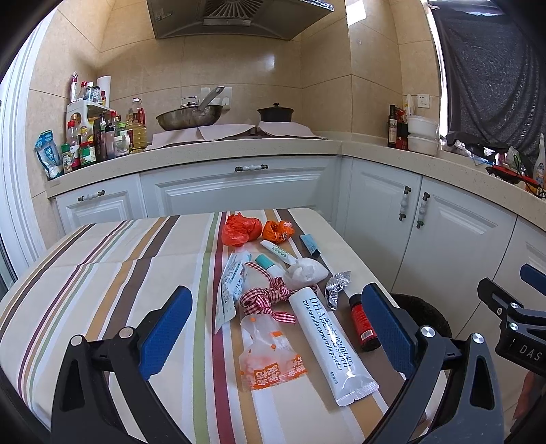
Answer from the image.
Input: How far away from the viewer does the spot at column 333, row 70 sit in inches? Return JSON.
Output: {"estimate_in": 33.8}
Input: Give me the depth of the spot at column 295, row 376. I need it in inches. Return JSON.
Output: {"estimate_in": 6.0}
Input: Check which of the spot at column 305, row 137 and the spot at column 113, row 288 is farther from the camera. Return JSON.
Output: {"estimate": "spot at column 305, row 137"}
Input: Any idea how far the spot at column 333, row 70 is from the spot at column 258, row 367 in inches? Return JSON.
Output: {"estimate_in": 49.1}
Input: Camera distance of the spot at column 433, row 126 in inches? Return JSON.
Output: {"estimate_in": 28.6}
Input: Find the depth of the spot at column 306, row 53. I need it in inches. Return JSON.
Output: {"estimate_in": 39.5}
